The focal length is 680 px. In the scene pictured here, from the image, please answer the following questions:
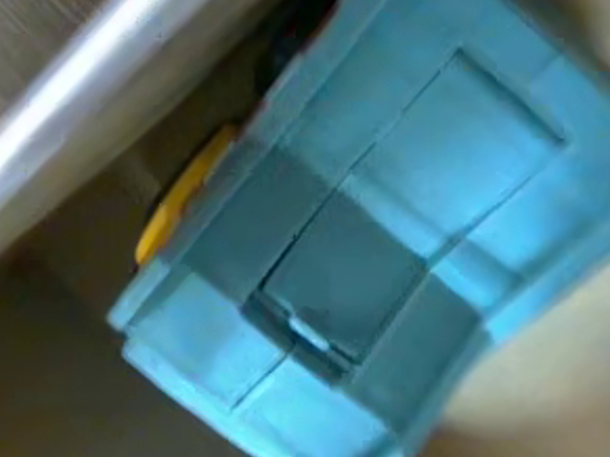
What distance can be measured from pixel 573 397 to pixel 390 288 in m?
0.102

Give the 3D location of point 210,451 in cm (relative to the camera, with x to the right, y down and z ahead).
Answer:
(-2.9, 6.8, 20.1)

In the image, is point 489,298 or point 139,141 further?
point 139,141

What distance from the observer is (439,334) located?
0.094 m

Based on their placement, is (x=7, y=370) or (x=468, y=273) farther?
(x=7, y=370)

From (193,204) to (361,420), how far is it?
37mm

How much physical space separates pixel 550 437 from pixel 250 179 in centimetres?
12.9

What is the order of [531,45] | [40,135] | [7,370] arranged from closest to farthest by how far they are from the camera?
[40,135] → [531,45] → [7,370]

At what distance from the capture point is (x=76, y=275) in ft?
0.616

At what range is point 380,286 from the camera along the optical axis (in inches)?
3.69

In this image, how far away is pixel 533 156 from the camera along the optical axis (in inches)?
3.41

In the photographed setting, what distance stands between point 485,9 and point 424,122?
0.049 feet

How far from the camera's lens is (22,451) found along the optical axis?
0.506 feet

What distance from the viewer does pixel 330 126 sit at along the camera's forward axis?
0.296ft

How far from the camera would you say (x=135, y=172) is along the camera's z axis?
0.170 m

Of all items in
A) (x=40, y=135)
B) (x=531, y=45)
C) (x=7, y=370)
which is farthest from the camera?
(x=7, y=370)

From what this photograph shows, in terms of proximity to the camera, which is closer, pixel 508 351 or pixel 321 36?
pixel 321 36

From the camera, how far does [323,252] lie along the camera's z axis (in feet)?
0.305

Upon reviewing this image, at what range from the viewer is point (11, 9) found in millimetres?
162

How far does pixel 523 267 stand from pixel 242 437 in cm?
4.6

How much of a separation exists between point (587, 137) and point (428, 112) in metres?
0.019

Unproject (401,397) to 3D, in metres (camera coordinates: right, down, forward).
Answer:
(0.013, 0.023, 0.092)

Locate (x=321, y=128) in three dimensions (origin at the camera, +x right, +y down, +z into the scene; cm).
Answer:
(0.2, -1.3, 9.1)
